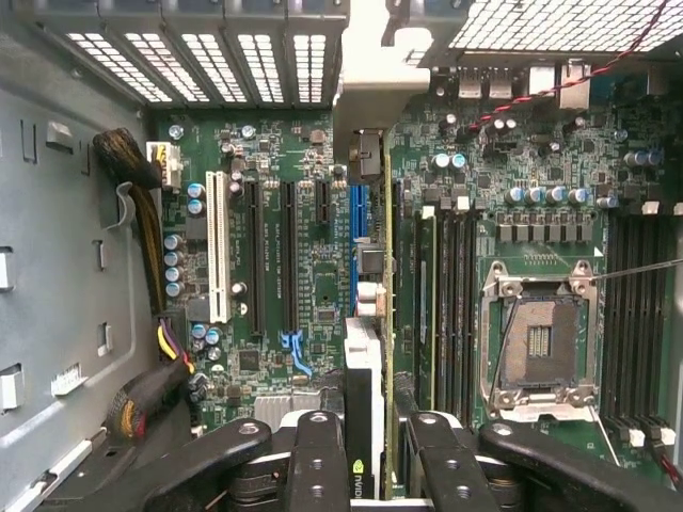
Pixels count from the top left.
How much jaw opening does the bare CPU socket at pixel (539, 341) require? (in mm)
Probably around 76mm.
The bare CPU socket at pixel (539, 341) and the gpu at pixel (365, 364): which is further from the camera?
The bare CPU socket.
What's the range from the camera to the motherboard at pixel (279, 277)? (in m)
0.253m or so.
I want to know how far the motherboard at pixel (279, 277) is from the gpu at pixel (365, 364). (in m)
approx 0.136m
